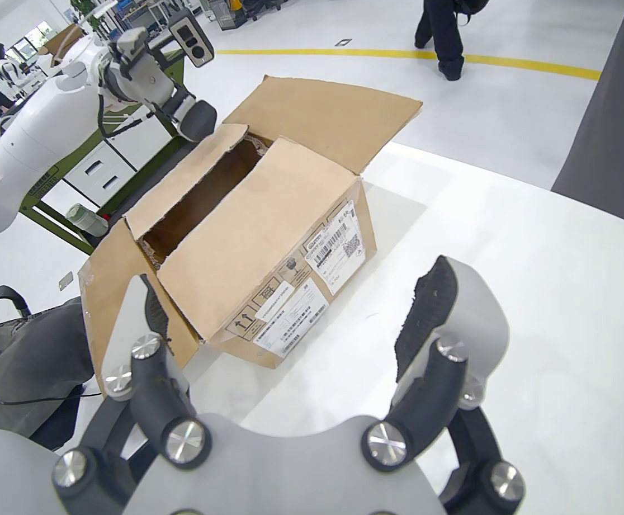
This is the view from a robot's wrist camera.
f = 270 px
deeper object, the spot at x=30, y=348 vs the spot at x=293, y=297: the spot at x=30, y=348
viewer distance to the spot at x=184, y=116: 0.355 m
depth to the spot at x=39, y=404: 0.536 m
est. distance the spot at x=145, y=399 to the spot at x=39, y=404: 0.818 m
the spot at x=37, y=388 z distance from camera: 0.528 m
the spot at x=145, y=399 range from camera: 0.064 m
